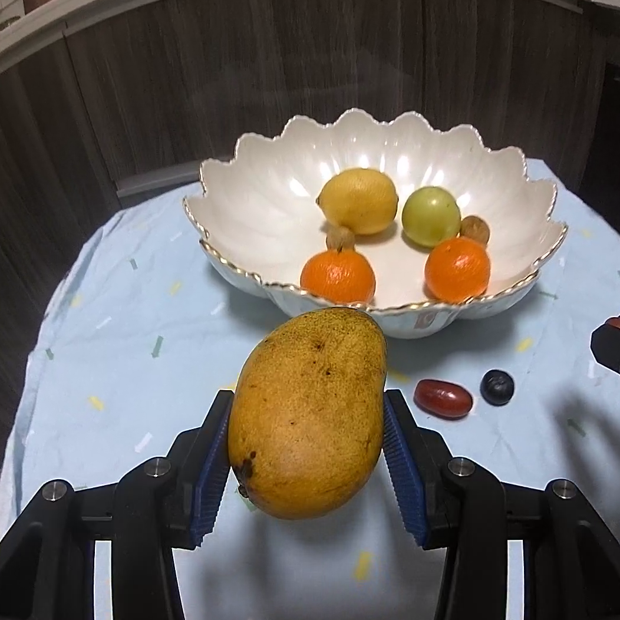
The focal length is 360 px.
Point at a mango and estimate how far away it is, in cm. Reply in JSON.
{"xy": [307, 412], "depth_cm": 9.4}
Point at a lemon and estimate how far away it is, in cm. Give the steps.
Pixel: (359, 199)
Opposite edges: (324, 185), (395, 214)
Size in pixels = √((395 − 324)² + (214 − 185)²) = 77 px
Real size ≈ 6.0 cm
Distance = focal length × real size / size in pixels = 360 × 6.0 / 77 = 28.1 cm
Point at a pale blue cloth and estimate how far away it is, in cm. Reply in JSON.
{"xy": [143, 332], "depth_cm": 24.6}
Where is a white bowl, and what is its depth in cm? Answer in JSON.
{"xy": [258, 220], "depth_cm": 30.7}
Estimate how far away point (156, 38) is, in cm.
42.2
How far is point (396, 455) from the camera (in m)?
0.089
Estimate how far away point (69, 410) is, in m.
0.200
